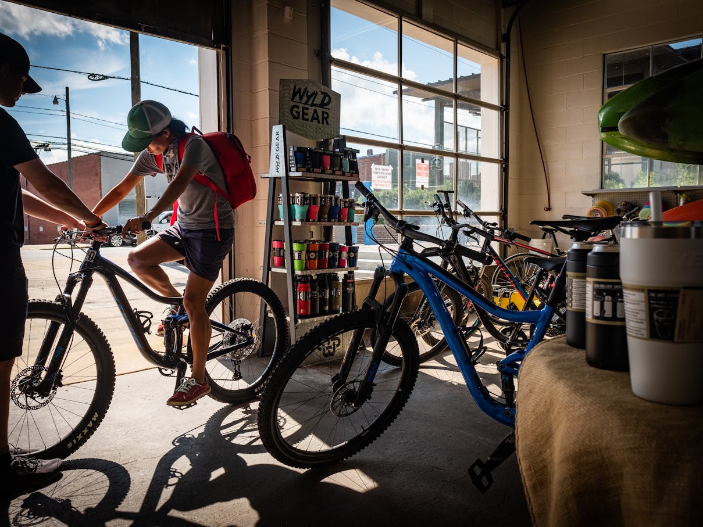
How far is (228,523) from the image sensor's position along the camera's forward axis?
1.65 meters

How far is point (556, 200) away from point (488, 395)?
500 centimetres

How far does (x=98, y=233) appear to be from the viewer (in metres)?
2.12

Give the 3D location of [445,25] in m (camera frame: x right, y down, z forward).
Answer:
(1.08, -2.75, 5.51)

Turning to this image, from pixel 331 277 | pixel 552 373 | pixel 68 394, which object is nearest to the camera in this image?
pixel 552 373

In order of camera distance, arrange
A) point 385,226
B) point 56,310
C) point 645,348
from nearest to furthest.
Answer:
point 645,348, point 56,310, point 385,226

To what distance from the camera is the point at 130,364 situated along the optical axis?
137 inches

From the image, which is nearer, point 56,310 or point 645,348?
point 645,348

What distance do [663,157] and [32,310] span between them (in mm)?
2273

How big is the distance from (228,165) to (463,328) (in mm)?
1454

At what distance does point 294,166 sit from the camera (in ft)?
10.9

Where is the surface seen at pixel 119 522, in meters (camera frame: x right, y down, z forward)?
(-0.81, 0.91, 1.65)

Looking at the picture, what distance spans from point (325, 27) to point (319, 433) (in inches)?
135

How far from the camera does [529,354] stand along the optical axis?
87cm

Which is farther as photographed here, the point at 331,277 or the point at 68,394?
the point at 331,277

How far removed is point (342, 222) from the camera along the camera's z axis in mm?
3622

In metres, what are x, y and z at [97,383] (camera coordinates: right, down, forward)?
(-1.15, 0.54, 2.14)

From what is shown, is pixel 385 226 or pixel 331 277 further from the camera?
pixel 331 277

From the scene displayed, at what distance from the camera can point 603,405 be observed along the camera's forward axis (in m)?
0.60

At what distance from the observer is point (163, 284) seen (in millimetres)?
2478

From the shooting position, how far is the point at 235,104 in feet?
12.4

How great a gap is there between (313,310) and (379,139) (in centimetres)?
216

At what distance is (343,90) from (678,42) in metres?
3.92
